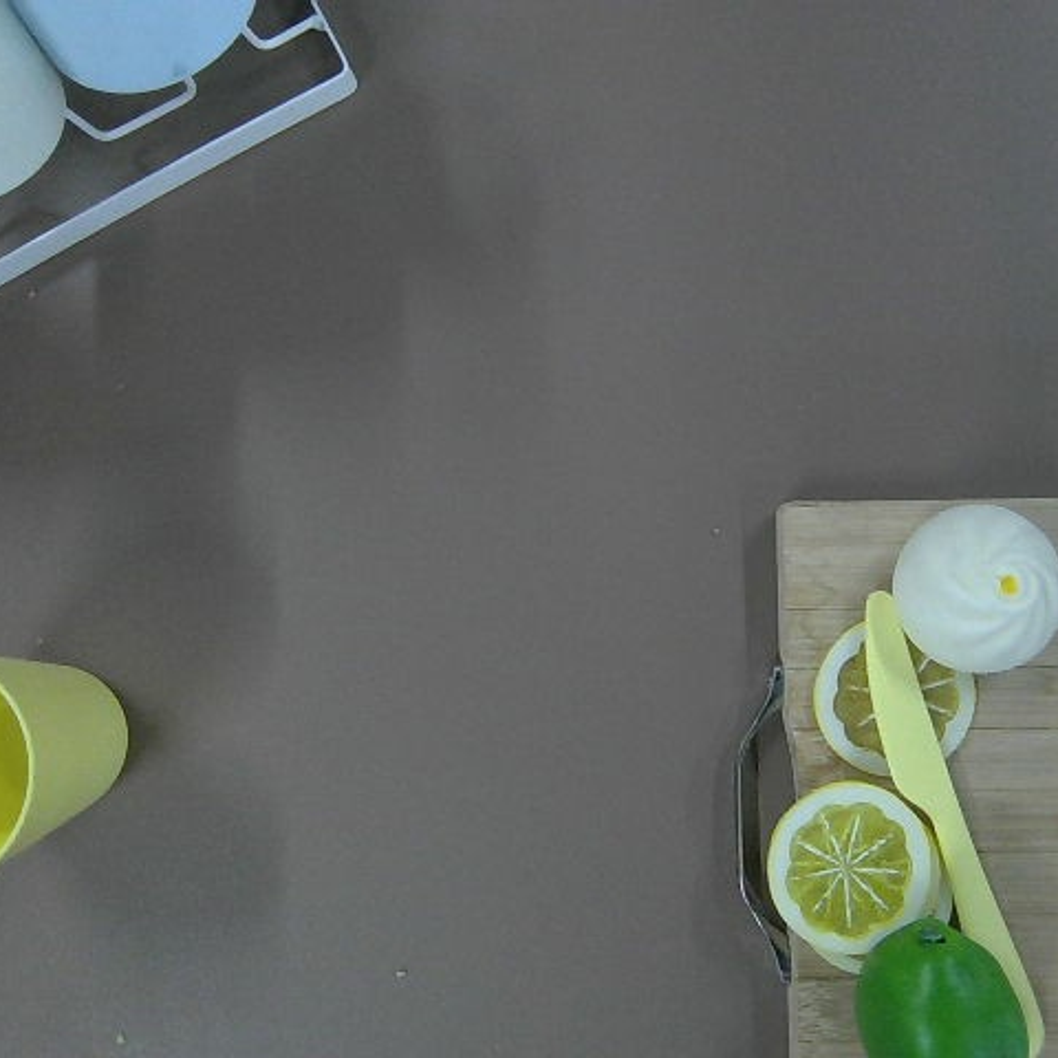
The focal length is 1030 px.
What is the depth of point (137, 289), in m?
0.409
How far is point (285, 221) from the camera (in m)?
0.411
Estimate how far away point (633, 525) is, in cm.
40.0
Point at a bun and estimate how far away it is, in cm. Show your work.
Pixel: (979, 587)
Opposite edges: (954, 508), (1007, 669)
Apparent size = √((1007 - 954)² + (669 - 508)²) = 169 px
Actual size ≈ 5.8 cm
Distance from the camera = focal length · actual size / apparent size = 1030 · 5.8 / 169 = 35.3 cm
